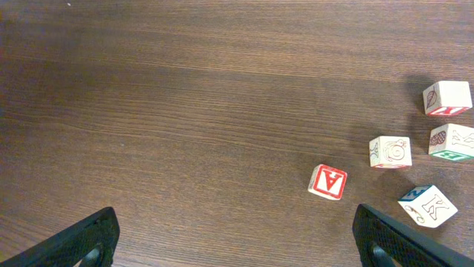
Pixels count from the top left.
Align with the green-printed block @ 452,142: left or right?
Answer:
It's right for the green-printed block @ 452,142.
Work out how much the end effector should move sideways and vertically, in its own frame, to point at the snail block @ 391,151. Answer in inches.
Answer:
The sideways and vertical offset from the gripper's axis to the snail block @ 391,151 is 6.6 inches right and 2.3 inches down.
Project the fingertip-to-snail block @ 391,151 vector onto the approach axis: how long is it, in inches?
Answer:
About 6.1 inches, forward only.
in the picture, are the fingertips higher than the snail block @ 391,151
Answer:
No.
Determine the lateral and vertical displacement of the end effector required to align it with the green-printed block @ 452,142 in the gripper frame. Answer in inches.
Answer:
The gripper should go 9.1 inches right and 1.9 inches down.
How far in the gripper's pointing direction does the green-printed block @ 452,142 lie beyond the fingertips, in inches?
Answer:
About 6.1 inches, forward only.
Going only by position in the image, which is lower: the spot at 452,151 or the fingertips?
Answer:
In the image, the fingertips appear lower than the spot at 452,151.
